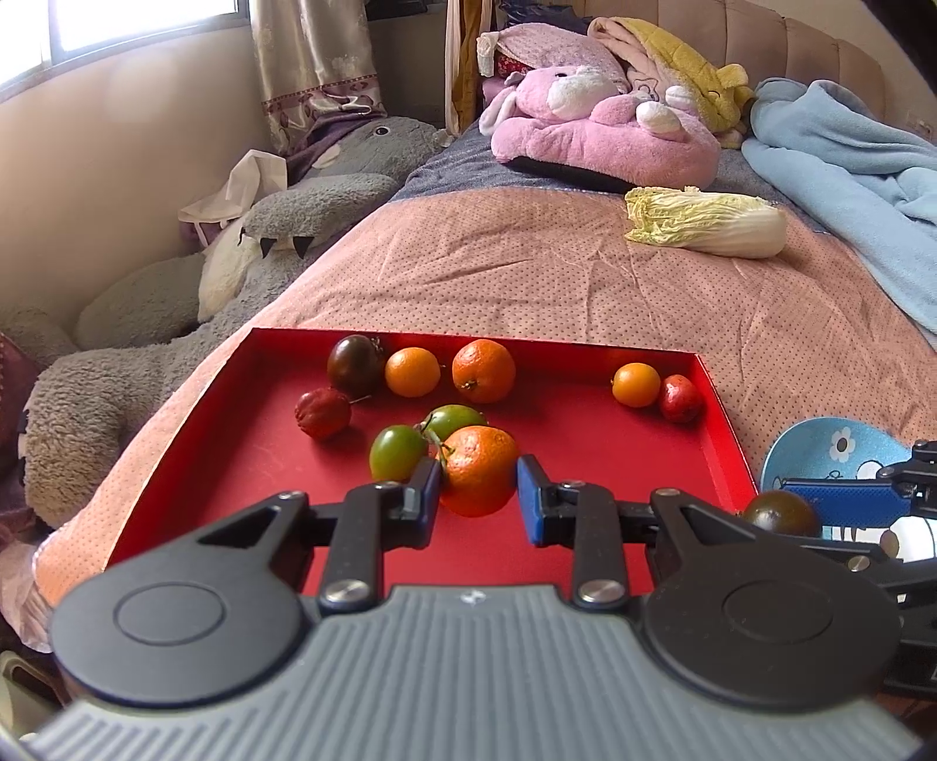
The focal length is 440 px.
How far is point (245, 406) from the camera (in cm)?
27.5
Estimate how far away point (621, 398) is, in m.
0.278
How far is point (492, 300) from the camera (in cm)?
38.3
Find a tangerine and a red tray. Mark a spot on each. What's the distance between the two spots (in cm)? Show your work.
Tangerine: pixel (483, 366), depth ≈ 26.7 cm
Red tray: pixel (239, 450), depth ≈ 24.6 cm
Gap across the image ≈ 16.5 cm
Depth gap = 26.7 - 24.6 = 2.1 cm
Total distance = sqrt(gap across the image^2 + depth gap^2) = sqrt(16.5^2 + 2.1^2) = 16.6 cm
